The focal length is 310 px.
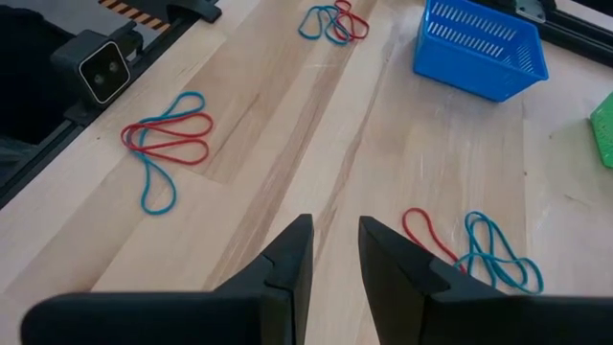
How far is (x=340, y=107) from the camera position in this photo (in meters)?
0.342

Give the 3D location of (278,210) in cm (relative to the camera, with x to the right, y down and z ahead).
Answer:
(-2.5, 3.2, 26.8)

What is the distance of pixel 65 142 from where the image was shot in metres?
0.260

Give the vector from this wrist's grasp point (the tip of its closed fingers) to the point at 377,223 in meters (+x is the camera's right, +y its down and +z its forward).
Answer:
(0.012, -0.002, -0.010)

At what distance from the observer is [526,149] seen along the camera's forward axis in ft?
1.208

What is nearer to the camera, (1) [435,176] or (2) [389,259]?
(2) [389,259]

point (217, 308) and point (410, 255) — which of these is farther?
point (410, 255)

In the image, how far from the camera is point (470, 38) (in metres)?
0.433

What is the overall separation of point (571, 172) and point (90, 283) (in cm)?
49.3

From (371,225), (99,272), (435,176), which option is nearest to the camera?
(371,225)

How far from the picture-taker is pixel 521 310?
37mm

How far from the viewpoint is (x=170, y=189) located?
0.258m

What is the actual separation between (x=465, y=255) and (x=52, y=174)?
0.356 m

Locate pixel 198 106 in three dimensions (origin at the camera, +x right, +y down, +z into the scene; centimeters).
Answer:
(-10.7, -6.6, 30.5)

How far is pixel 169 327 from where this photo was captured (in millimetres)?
35

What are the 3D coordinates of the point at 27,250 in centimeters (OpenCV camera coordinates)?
(-19.7, 5.4, 21.5)

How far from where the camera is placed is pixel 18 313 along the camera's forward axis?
0.197 metres

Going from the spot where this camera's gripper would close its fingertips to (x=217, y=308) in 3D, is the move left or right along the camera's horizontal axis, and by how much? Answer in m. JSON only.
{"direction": "left", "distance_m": 0.021}

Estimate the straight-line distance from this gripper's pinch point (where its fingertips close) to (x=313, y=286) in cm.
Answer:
15.0

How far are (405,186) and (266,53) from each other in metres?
0.218

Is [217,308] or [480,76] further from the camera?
[480,76]

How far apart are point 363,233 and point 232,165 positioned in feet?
0.674

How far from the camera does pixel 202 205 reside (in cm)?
25.6

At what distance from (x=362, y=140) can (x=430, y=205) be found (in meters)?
0.093

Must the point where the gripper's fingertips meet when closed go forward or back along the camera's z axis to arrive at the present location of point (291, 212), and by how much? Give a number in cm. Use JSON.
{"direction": "forward", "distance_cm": 16.0}

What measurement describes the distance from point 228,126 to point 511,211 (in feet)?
0.984

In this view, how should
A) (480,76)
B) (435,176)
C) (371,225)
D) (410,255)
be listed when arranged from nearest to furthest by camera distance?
(410,255)
(371,225)
(435,176)
(480,76)
